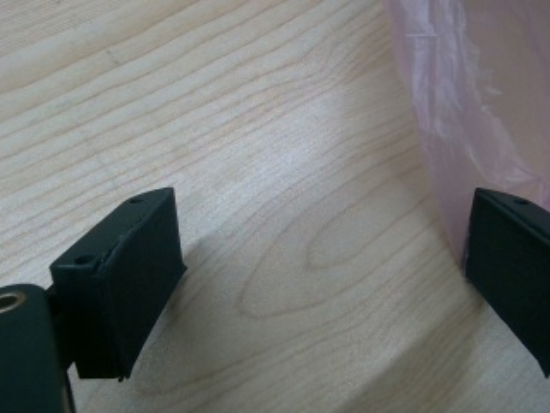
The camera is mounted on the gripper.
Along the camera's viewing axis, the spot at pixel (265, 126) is 124 mm out.
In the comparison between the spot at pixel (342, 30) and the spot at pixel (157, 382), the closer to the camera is the spot at pixel (157, 382).
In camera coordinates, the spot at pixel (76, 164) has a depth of 120 mm.
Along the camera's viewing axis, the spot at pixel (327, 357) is 92 mm out.
